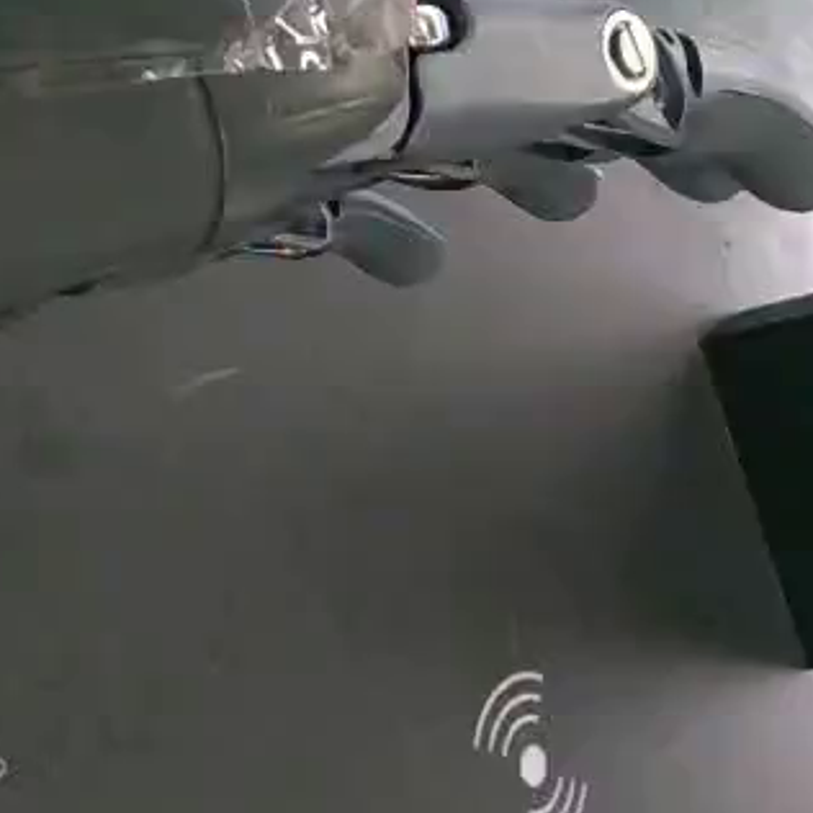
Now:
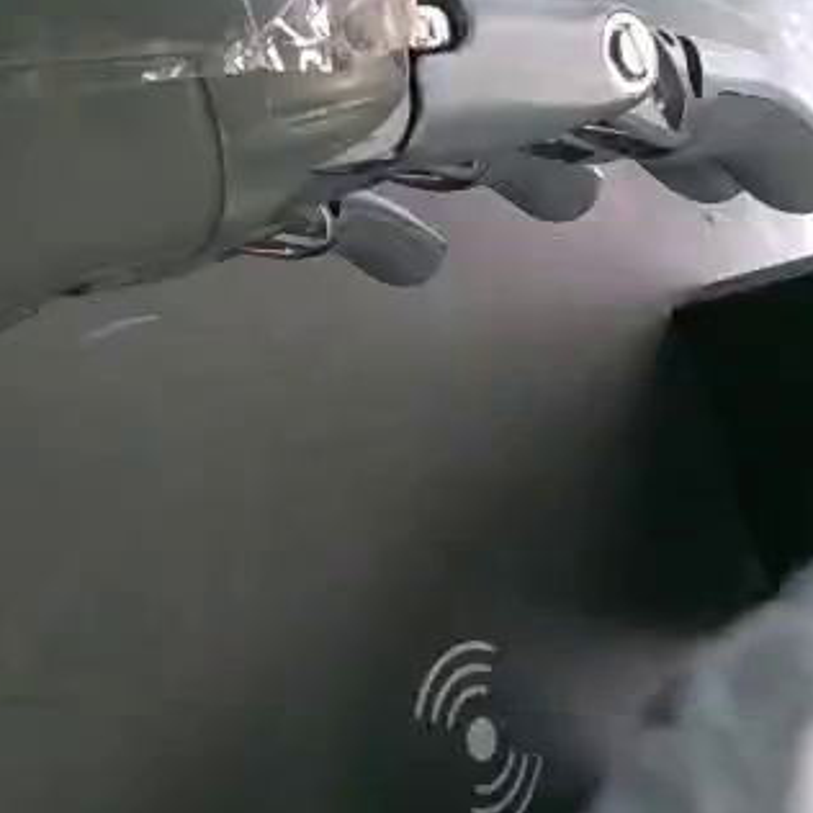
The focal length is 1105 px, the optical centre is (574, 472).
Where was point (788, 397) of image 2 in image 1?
[812, 424]
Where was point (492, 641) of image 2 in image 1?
[541, 671]
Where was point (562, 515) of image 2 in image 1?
[601, 544]
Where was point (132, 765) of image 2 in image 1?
[225, 804]
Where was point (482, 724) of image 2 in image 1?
[533, 751]
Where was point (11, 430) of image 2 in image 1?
[111, 485]
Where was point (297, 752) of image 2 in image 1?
[370, 785]
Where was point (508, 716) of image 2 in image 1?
[555, 742]
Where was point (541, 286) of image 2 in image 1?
[580, 321]
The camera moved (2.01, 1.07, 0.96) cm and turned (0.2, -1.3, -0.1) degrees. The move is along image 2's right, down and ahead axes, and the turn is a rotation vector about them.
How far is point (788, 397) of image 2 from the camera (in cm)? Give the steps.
Same point in image 1: (812, 424)
Lens distortion: small
Without the rotation = (812, 424) rotated by (-0.2, 1.3, 0.1) degrees = (838, 428)
Shift in x = 838 - 788 = 50 px
Pixels from centre = 838 - 574 = 264 px
Depth = (focal length * move right - pixels from centre * move ahead) / shift = (1105 * 2.01 - 264 * 0.96) / 50 = (2221.05 - 253.44) / 50 = 1967.61 / 50 = 39.4 cm
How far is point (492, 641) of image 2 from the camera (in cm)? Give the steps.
Same point in image 1: (541, 671)
Lens distortion: small
Without the rotation = (541, 671) rotated by (-0.2, 1.3, 0.1) degrees = (566, 675)
Shift in x = 566 - 492 = 74 px
Pixels from centre = 566 - 574 = -8 px
Depth = (focal length * move right - pixels from centre * move ahead) / shift = (1105 * 2.01 - (-8) * 0.96) / 74 = (2221.05 - (-7.68)) / 74 = 2228.73 / 74 = 30.1 cm
